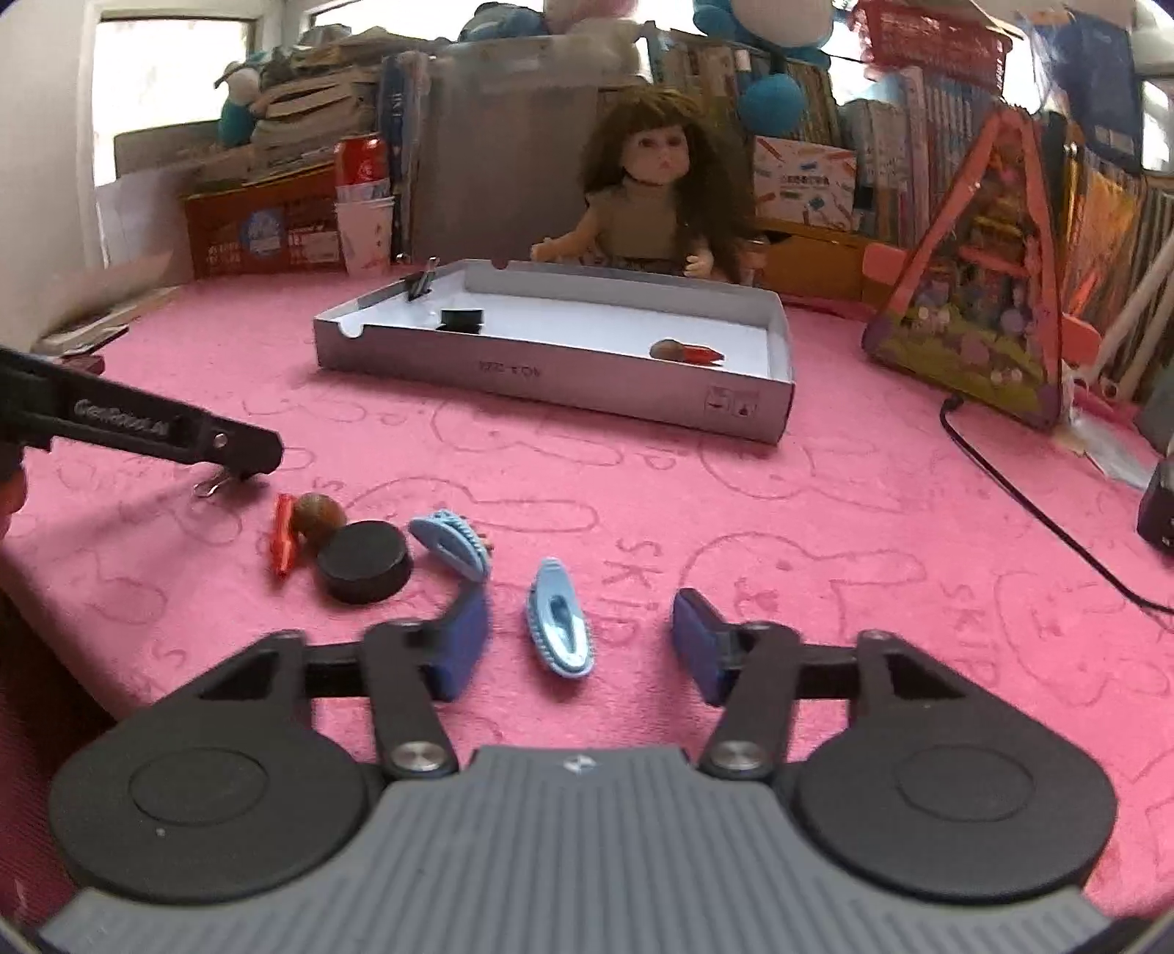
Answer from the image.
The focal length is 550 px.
- If the blue hair clip at 560,618 were picked up and set down at the black round lid at 365,560, which way would it have moved across the image: left or right? Answer in JSON.
- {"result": "left"}
- Taking the red crayon at 283,545 as reference, does the blue hair clip at 560,618 lie to the right or left of it in the picture? Answer in JSON.
- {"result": "right"}
- Looking through the camera, how would the brown ball at 318,516 have to move, left/right, up/down and forward/back, to end up at the blue hair clip at 560,618? In cm, please. Positive means right and down and forward. Answer in JSON.
- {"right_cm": 9.1, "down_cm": 2.7, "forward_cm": -2.7}
- Does the blue hair clip at 560,618 span more than 3 centimeters in width? Answer in JSON.
- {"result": false}
